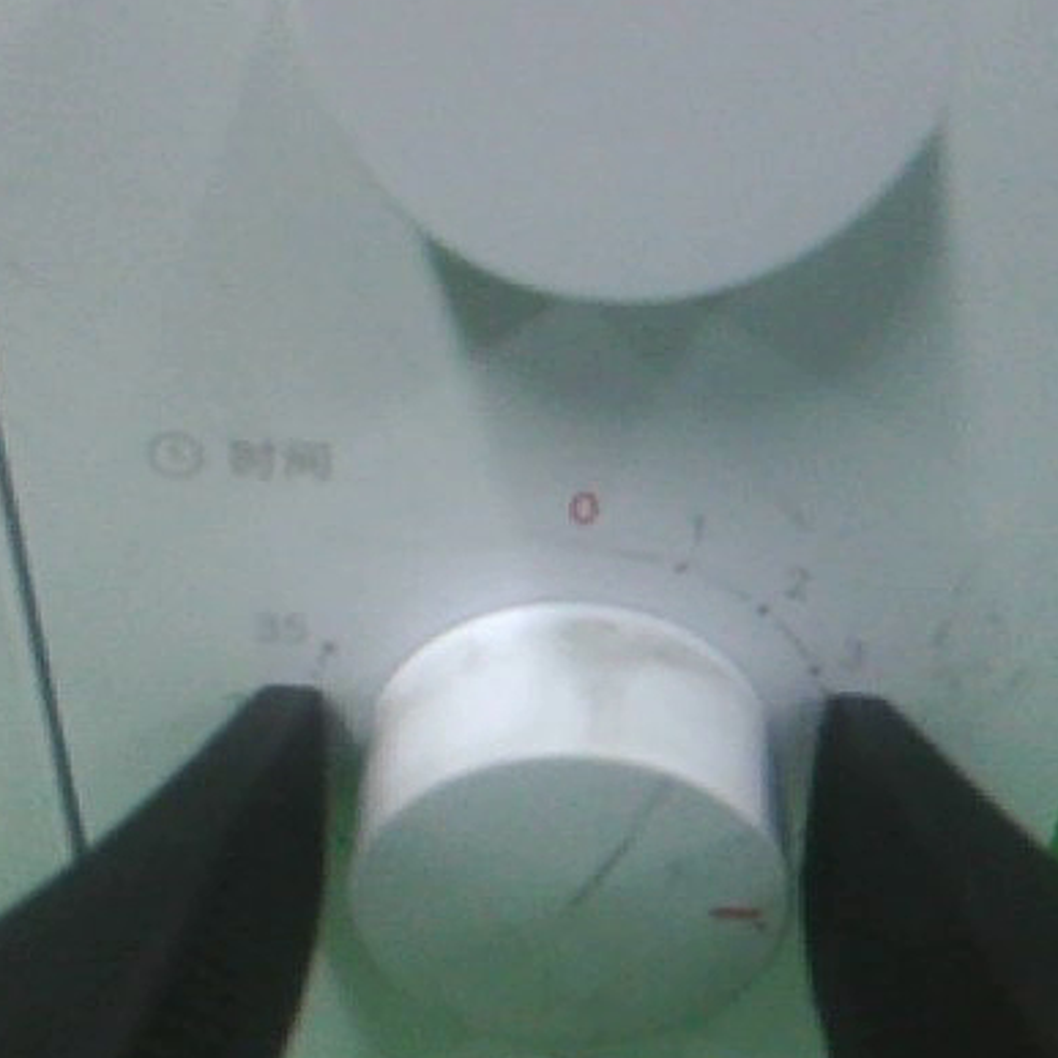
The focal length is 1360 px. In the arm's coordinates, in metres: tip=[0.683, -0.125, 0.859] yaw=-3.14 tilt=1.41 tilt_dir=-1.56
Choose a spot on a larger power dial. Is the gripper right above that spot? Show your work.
Larger power dial: pixel (632, 47)
Spot straight below the gripper: (581, 788)
Gap right in the image ≈ 0.001 m
Gap up in the image ≈ -0.015 m (measured in the arm's xy plane; from this camera angle, the point appears above the landing spot)
Image right, in the arm's axes = (cos(yaw), sin(yaw)) = (cos(-3.14), sin(-3.14)) = (-1.000, -0.002)
Image up, in the arm's axes = (-sin(yaw), cos(yaw)) = (0.002, -1.000)
Move = gap right × image right + gap up × image up = 0.001 × (-1.000, -0.002) + (-0.015) × (0.002, -1.000) = (-0.001, 0.015) m
Target = tip + move = (0.683, -0.125) + (-0.001, 0.015) = (0.682, -0.110) m
Distance to move = √((-0.001)² + 0.015²) = 0.015 m
Lined up (within 0.02 m)? 0.015 < 0.02, so yes
